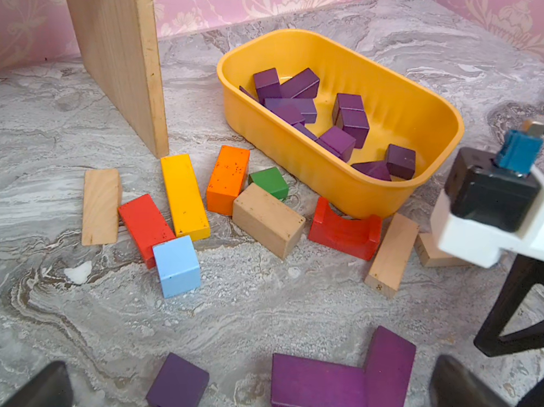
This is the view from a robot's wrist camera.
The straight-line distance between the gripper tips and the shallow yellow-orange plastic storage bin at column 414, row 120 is 38.1 cm.
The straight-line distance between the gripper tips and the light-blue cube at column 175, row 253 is 19.8 cm.
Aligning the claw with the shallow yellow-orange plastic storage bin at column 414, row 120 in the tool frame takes 18.3 cm right and 5.5 cm down.
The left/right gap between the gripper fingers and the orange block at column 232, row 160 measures 1.9 cm left.
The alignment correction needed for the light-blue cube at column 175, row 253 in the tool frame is 6.0 cm left and 9.6 cm down.
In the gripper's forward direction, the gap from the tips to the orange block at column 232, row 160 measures 25.6 cm.
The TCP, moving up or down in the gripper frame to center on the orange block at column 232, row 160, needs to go 6.7 cm down.
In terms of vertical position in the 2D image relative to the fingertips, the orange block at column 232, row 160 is further up.
